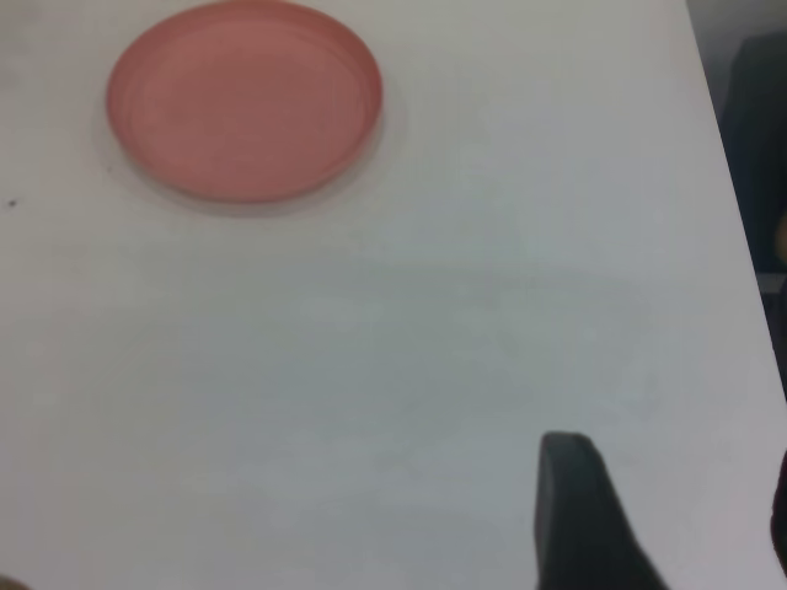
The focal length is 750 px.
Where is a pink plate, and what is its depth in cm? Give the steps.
Position in the image: (245, 98)
Edge pixels: (106, 102), (381, 102)
Size in pixels = 381 - 106 = 275 px
Physical size ~ 20.4 cm
Distance from the camera = focal length * physical size / size in pixels = 750 * 20.4 / 275 = 55.6 cm
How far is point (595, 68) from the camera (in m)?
0.620
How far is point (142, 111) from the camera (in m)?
0.565
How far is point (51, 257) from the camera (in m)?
0.504
